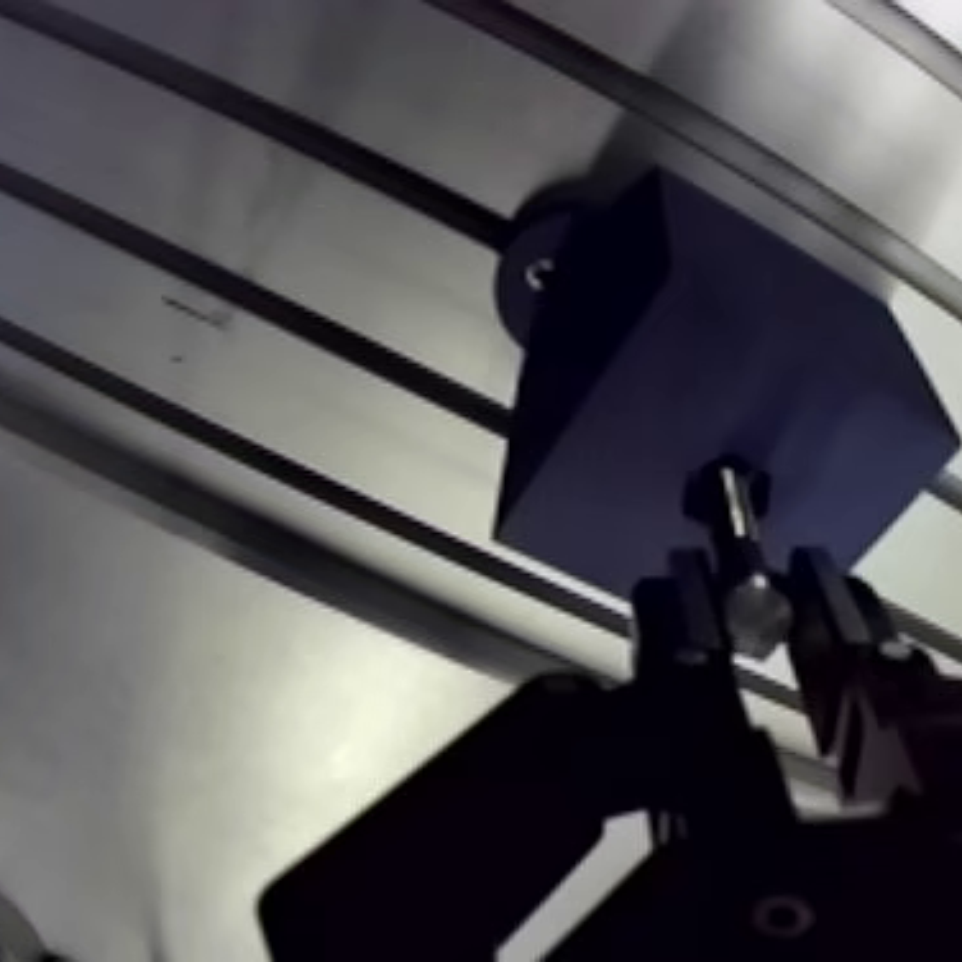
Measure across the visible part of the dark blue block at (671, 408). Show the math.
Actual size ≈ 9.5 cm
Endpoints: (535, 325), (878, 535)
Size in the image = √((878 - 535)² + (535 - 325)²) = 402 px
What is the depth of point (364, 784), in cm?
36.4
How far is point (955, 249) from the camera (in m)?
0.243
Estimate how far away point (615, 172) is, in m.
0.236
